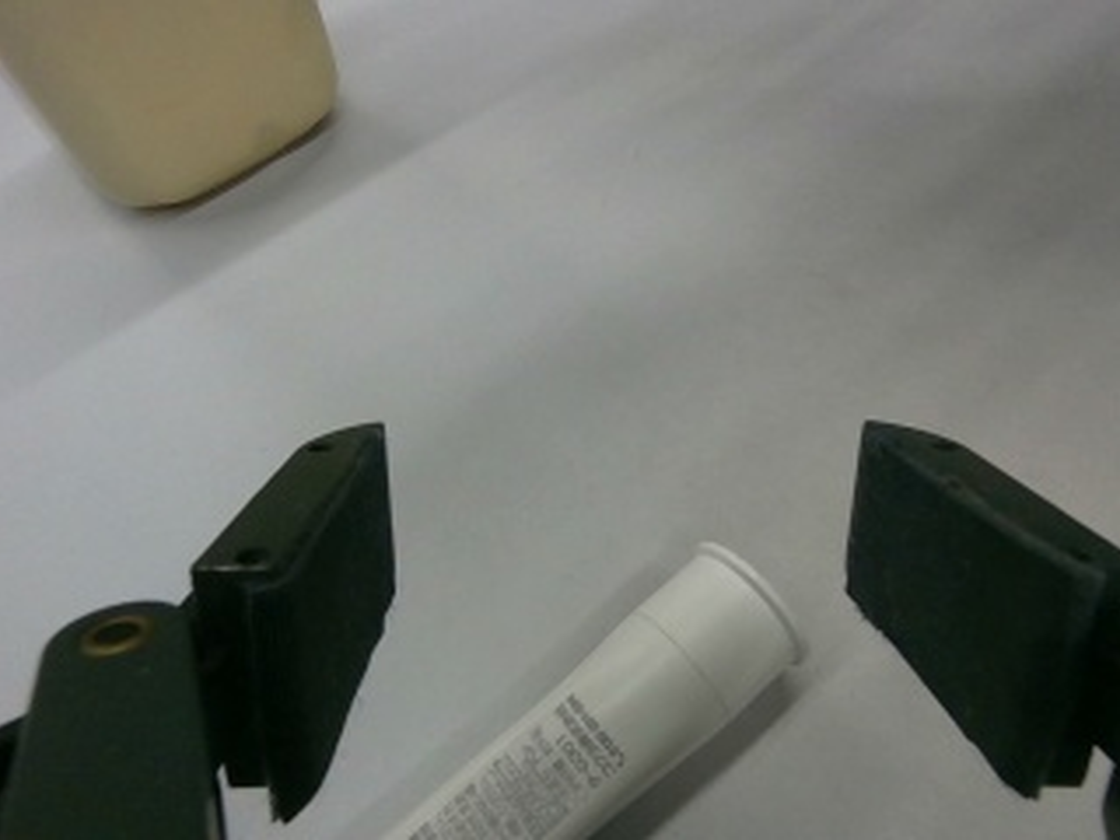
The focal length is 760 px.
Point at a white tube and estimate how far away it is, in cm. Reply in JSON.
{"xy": [614, 719], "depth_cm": 12.0}
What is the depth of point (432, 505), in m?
0.169
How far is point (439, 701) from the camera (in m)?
0.145
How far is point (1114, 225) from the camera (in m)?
0.199
